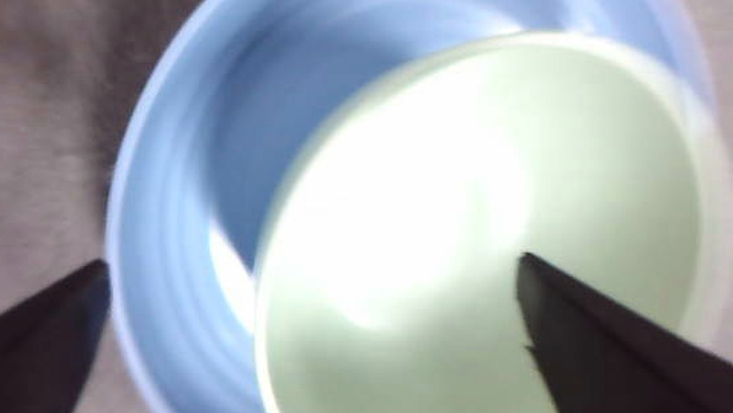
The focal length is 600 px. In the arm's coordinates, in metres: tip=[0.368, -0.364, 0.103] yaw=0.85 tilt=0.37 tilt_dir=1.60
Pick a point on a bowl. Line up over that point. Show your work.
Bowl: pixel (465, 261)
Going straight down, the gripper lands at: (292, 239)
Gap right in the image ≈ 0.075 m
Gap up in the image ≈ -0.028 m
Image right, in the arm's axes = (cos(yaw), sin(yaw)) = (cos(0.85), sin(0.85)) = (0.660, 0.751)
Image up, in the arm's axes = (-sin(yaw), cos(yaw)) = (-0.751, 0.660)
Move = gap right · image right + gap up · image up = 0.075 · (0.660, 0.751) + (-0.028) · (-0.751, 0.660) = (0.071, 0.038) m
New position = tip + move = (0.368, -0.364) + (0.071, 0.038) = (0.439, -0.326) m
Length of the move = √(0.071² + 0.038²) = 0.081 m
Lined up before the move (within 0.02 m)? 0.081 ≥ 0.02, so no
